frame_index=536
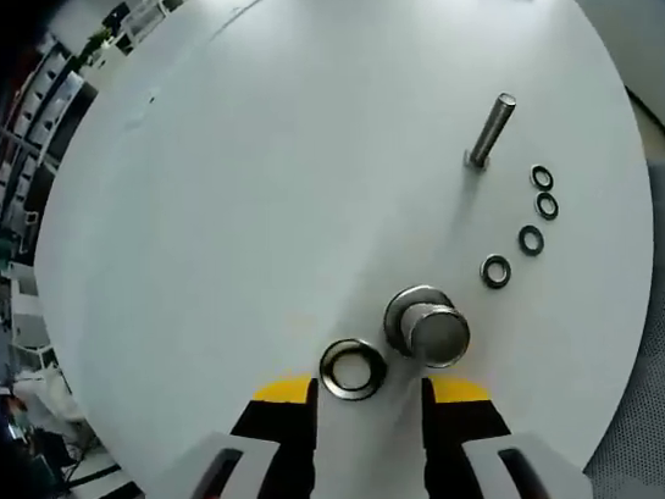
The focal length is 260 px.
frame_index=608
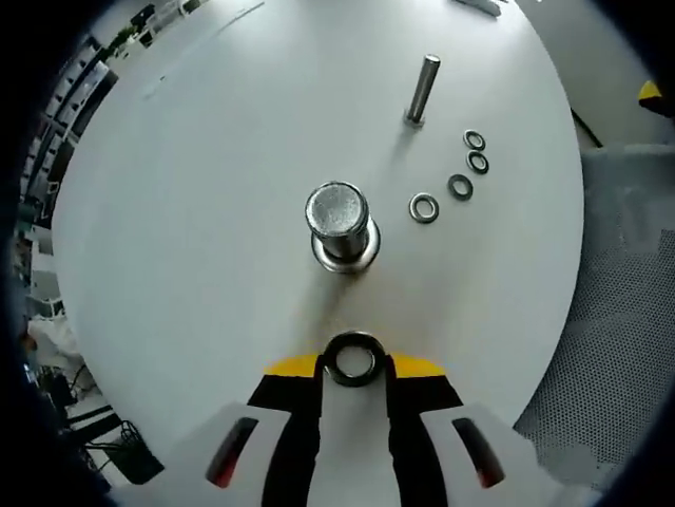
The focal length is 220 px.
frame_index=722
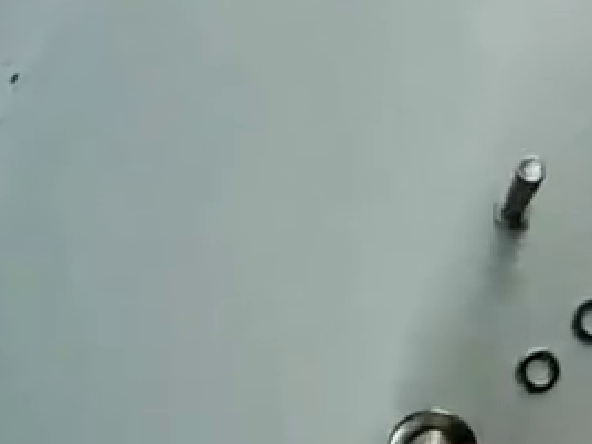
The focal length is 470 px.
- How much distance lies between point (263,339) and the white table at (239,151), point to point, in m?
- roughly 0.096 m
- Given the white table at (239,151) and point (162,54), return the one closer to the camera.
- the white table at (239,151)
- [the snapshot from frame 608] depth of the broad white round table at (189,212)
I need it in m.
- roughly 0.137 m
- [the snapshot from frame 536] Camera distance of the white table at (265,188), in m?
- roughly 0.168 m
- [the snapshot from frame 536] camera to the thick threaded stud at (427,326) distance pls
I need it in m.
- roughly 0.069 m
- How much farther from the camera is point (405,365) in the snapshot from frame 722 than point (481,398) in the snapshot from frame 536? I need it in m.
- 0.125 m
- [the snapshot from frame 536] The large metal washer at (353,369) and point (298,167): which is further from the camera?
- point (298,167)
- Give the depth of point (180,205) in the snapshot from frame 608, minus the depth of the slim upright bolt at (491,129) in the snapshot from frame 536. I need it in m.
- 0.034 m
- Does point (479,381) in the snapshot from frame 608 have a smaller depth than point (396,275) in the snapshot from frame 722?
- yes
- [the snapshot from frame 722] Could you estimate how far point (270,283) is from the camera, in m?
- roughly 0.223 m
